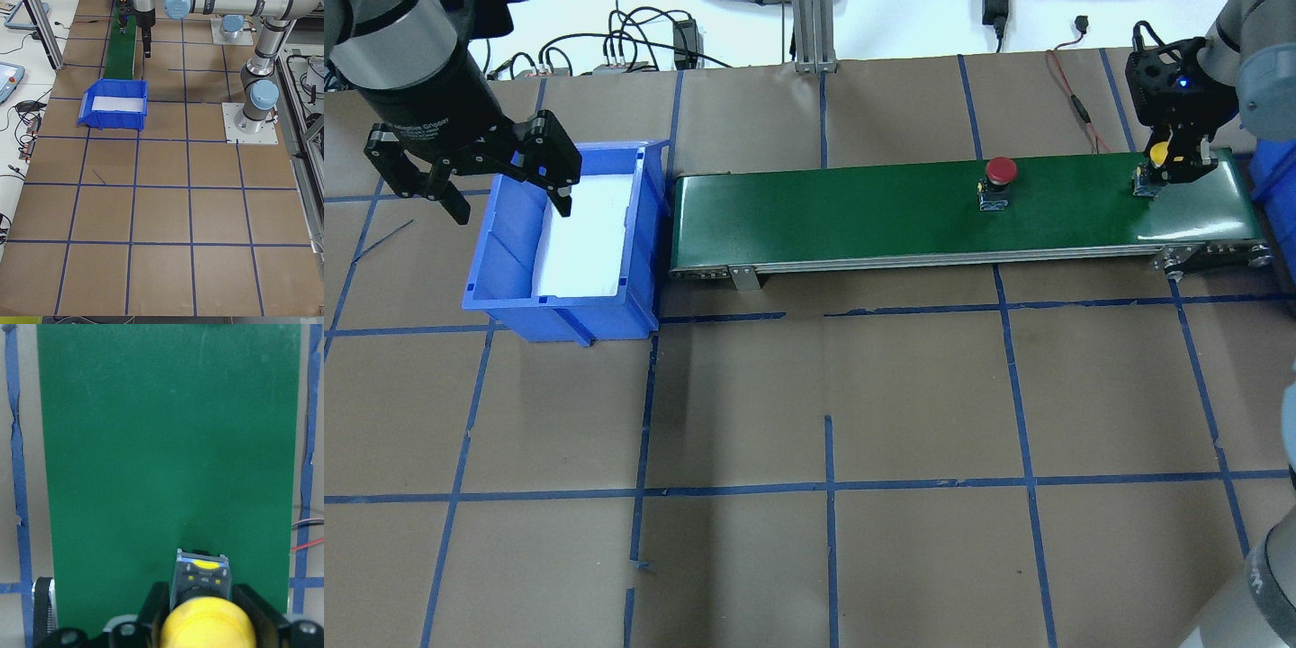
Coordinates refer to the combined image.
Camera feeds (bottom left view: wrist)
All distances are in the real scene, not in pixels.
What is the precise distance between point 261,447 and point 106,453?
0.09 metres

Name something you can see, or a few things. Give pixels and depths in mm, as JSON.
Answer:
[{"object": "yellow button", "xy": [207, 624], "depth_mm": 128}]

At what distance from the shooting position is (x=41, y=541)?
271 mm

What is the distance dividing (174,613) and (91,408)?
0.392ft

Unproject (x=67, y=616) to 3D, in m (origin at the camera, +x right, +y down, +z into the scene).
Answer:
(-0.059, 0.083, 0.201)

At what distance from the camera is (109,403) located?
0.18 metres

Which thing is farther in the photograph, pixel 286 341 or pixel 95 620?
pixel 95 620

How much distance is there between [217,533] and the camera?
19.4cm

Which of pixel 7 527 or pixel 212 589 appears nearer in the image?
pixel 212 589

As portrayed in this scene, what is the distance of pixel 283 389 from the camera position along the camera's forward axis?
18.2cm

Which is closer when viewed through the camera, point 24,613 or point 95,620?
point 95,620

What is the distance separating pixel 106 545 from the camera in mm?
195

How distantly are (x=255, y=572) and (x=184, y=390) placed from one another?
0.12 meters

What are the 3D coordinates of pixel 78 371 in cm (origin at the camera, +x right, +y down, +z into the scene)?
(-4.7, -6.5, 18.0)

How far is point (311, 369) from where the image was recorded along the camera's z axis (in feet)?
0.81

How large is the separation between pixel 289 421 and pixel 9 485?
22.0cm

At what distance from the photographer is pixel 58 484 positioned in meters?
0.19

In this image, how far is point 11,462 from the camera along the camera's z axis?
261 mm
